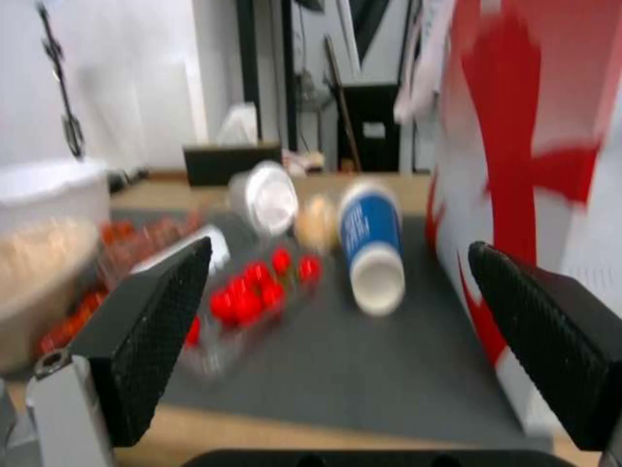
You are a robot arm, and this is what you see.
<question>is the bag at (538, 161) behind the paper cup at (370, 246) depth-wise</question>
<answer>no</answer>
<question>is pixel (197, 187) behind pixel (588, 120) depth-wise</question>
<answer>yes</answer>
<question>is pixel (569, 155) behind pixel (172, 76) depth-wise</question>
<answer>no</answer>
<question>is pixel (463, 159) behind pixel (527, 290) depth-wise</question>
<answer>yes</answer>
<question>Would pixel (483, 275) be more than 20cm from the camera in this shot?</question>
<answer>no</answer>
